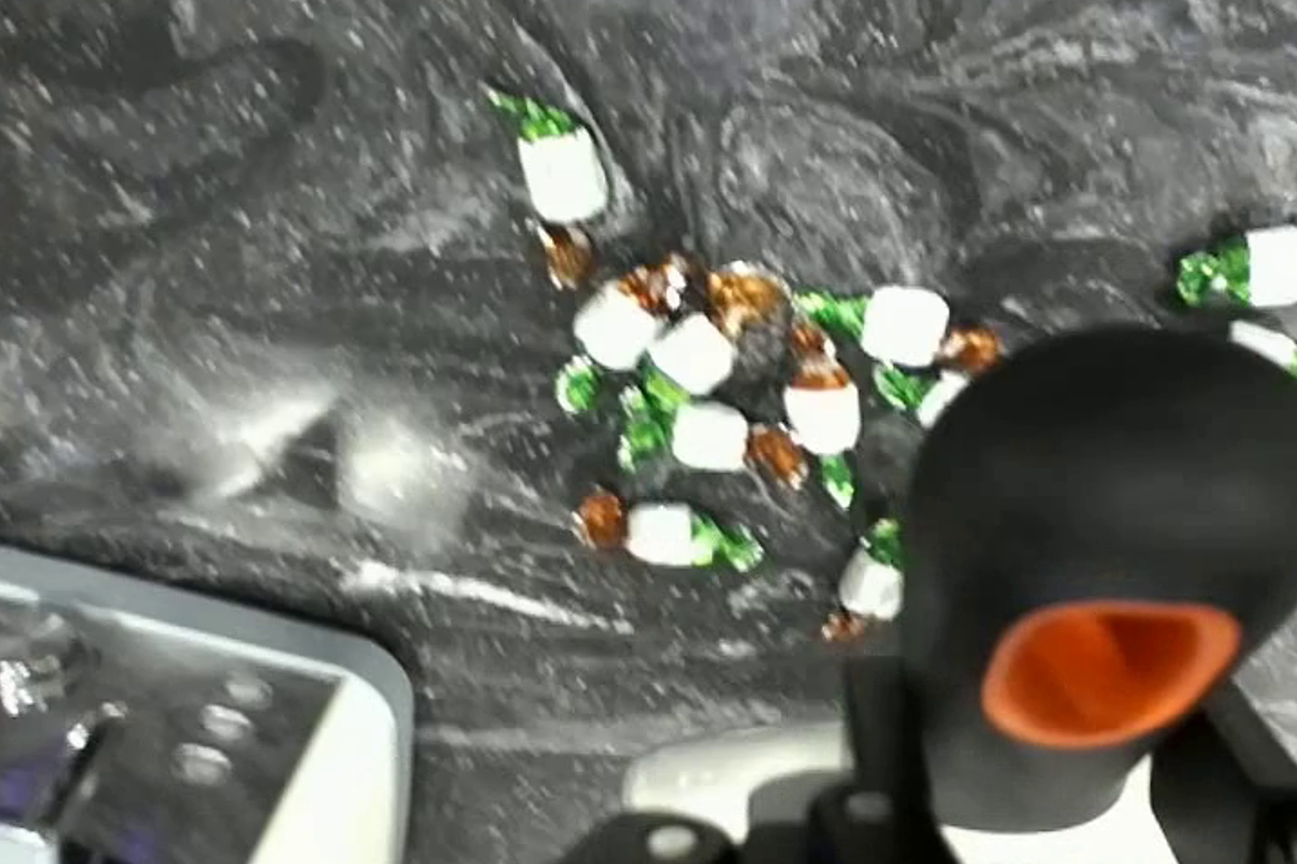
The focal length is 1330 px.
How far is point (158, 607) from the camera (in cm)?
44.5
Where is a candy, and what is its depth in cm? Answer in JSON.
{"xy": [564, 169], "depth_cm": 35.3}
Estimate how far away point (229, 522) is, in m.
0.44
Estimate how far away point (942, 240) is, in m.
0.37
